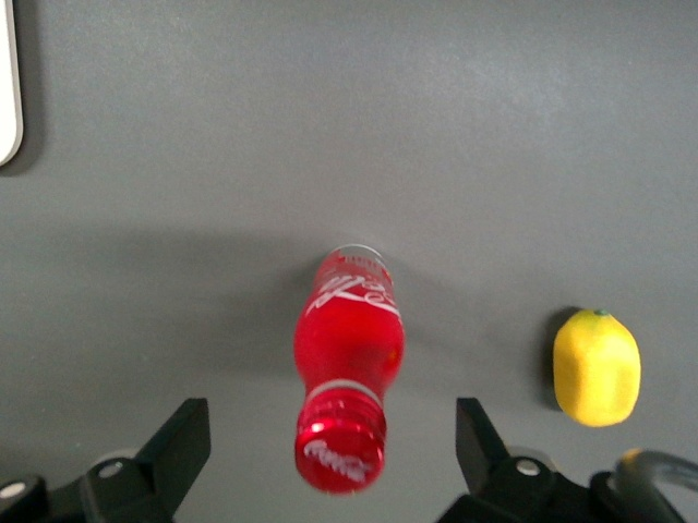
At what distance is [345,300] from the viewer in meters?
0.181

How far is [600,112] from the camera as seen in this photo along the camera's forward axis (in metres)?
0.269

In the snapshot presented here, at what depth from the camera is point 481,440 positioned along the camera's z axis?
0.355 feet

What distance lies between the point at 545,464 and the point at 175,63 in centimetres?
28.7

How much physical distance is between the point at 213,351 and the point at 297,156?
15.6 centimetres

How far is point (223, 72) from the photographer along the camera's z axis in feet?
0.868

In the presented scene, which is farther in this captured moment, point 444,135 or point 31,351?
point 31,351

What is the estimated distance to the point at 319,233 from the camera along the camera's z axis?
0.947ft

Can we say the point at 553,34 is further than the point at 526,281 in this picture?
No

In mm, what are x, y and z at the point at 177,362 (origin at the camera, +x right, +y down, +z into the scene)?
(-133, 75, 314)

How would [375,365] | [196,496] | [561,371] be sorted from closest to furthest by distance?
[375,365]
[561,371]
[196,496]

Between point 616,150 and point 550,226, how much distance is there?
63 millimetres

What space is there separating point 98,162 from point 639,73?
0.356 m

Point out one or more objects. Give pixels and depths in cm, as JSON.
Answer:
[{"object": "lemon", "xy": [596, 368], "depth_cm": 26.4}]

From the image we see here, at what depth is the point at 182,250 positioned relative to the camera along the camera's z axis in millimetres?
293

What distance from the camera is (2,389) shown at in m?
0.321

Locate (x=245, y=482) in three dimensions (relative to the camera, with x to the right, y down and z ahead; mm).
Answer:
(-88, 179, 339)

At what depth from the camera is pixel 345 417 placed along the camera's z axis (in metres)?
0.116
